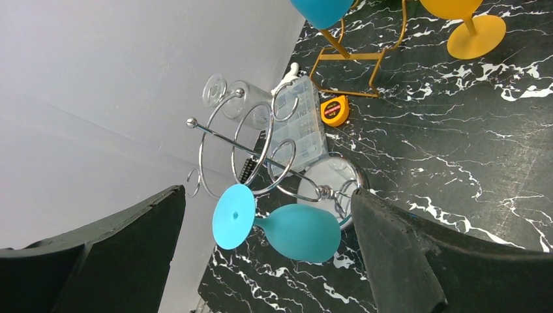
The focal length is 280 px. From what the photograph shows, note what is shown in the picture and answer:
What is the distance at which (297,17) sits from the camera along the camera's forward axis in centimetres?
75.8

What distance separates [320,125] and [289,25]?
33.5 cm

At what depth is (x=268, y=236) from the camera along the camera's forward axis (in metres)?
0.366

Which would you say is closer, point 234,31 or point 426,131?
point 426,131

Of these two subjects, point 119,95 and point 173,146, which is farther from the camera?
point 173,146

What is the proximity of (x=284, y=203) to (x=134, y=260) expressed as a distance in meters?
0.520

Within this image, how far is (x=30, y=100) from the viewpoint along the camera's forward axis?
0.462m

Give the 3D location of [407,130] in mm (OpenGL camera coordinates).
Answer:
(226, 47, -465)

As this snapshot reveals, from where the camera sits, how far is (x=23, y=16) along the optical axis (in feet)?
1.437

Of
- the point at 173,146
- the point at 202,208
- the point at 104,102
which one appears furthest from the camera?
the point at 202,208

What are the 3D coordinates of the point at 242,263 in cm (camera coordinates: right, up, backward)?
(-6.4, -23.5, -63.7)

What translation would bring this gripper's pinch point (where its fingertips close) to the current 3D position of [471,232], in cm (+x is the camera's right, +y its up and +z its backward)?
(26.2, -7.7, -21.2)

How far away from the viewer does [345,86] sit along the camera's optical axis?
1.933ft

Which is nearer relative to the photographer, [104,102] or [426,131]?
[426,131]

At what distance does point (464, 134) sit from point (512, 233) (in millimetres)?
143

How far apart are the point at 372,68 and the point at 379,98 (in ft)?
0.245

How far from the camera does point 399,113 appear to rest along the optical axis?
485 mm

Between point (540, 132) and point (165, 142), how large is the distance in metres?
0.620

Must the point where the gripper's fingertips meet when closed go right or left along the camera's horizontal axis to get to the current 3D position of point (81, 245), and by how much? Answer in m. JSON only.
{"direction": "left", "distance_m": 0.047}

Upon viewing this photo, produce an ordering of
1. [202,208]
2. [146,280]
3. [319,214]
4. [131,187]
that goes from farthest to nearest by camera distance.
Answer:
[202,208] → [131,187] → [319,214] → [146,280]

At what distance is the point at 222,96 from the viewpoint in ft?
1.357

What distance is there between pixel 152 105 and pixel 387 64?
47.3cm

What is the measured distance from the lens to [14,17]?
433mm

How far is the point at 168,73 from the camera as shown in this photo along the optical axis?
1.918 feet

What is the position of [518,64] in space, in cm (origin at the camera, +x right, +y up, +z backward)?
(34.0, 13.0, -38.2)

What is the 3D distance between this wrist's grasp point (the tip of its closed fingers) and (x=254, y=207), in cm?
16.4

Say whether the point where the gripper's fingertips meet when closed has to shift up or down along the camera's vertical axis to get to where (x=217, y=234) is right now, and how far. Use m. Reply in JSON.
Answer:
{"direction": "down", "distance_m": 0.071}
